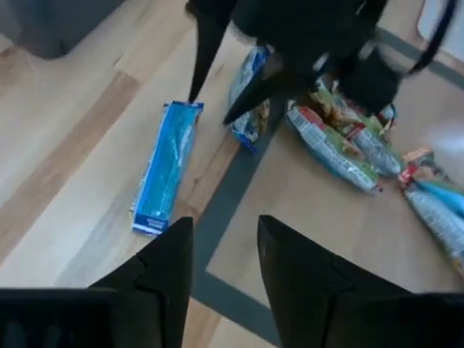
Is the gripper's aim off the blue bar near (163,165) by no more than 3 centimeters? Reply YES or NO.
NO
In the approach direction, what's the distance between the fingertips and the blue bar near (163,165)? A rough figure will do.
16 centimeters
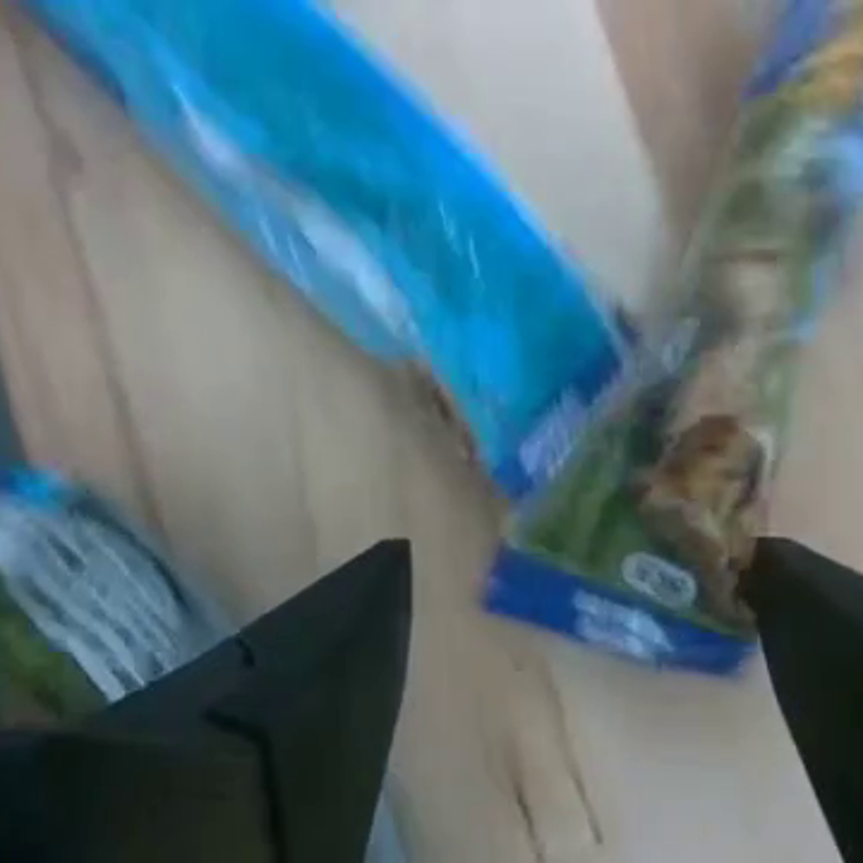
Is the gripper's aim off the blue-and-green bar near (686,468) by no more than 0.8 centimeters? Reply YES or NO.
NO
In the approach direction, what's the distance between the fingertips and the plain blue bar near (341,204)? A rough figure will do.
2 centimeters
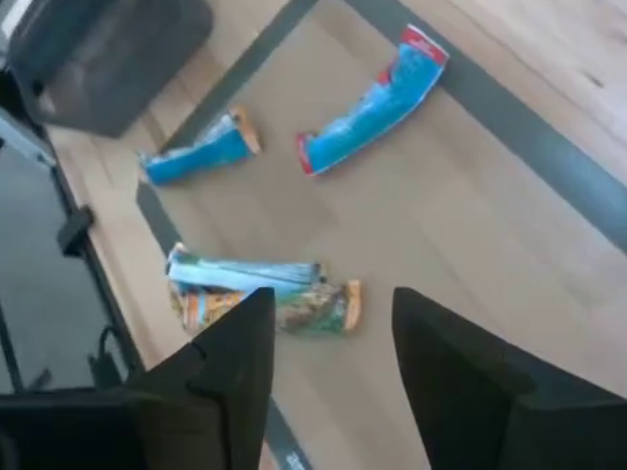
Is the gripper's aim off the blue bar near (373,104) by no more than 4.2 centimeters? Reply YES or NO.
NO
In the approach direction, what's the distance between the fingertips and the blue-and-yellow bar near (197,153)? A rough figure will do.
29 centimeters
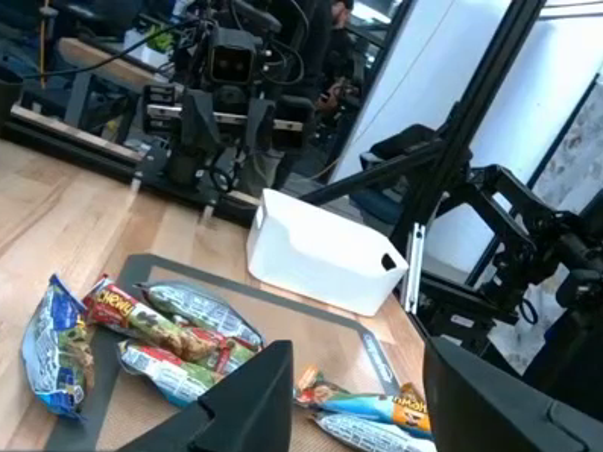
In the approach direction, what's the distance between the fingertips and the bars near (157,337)? A rough figure will do.
23 centimeters
